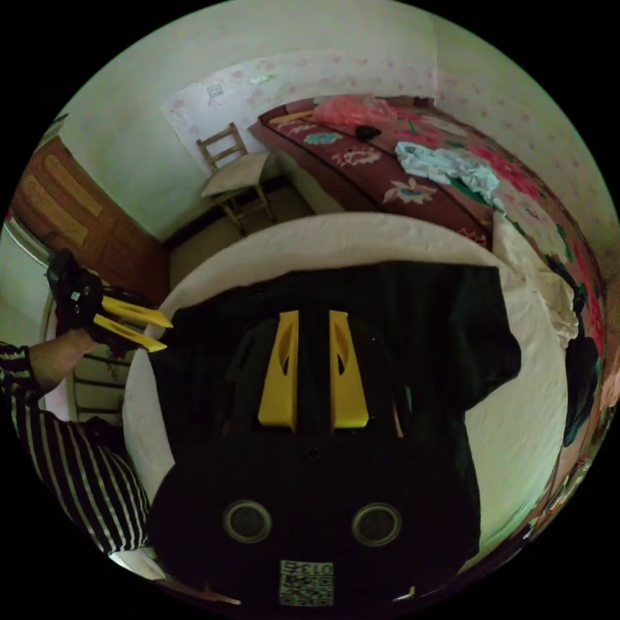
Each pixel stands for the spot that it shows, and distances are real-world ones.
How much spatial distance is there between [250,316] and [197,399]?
156mm

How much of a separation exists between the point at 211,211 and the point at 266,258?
1.76 m

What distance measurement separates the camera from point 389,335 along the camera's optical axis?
0.21 metres

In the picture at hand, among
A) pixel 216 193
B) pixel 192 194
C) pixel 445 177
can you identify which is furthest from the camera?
pixel 192 194

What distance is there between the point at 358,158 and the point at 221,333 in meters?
0.67

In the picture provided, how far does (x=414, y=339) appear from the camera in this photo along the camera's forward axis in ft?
0.68

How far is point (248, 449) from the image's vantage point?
0.147 ft

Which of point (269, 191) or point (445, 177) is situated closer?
point (445, 177)

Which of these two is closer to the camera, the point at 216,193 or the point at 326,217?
the point at 326,217

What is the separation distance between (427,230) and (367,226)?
11.4cm

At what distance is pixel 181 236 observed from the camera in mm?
1556

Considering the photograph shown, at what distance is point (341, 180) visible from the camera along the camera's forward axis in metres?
0.49

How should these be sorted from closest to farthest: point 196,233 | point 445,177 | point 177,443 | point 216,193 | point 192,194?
point 177,443 < point 445,177 < point 216,193 < point 192,194 < point 196,233

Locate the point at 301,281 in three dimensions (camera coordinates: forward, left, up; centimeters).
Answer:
(25.4, 1.4, 4.6)

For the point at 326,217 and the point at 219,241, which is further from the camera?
the point at 219,241

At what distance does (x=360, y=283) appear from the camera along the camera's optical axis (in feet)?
0.79

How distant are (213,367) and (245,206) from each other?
5.828 feet

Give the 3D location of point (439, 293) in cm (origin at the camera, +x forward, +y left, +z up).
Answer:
(21.9, -18.4, 3.0)

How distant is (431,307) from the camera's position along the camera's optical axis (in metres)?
0.21

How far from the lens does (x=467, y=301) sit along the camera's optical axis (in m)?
0.20

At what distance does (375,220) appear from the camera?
29.2 cm

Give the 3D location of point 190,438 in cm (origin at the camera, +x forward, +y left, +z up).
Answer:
(20.8, 19.2, -19.7)

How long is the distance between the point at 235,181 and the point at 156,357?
3.887 ft
